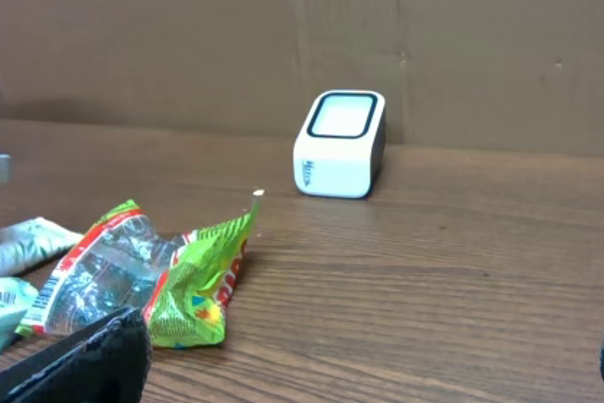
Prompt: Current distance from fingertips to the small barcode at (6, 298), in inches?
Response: about 14.8 in

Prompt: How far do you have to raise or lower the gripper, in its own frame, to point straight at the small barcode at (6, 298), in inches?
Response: 6.5 in down

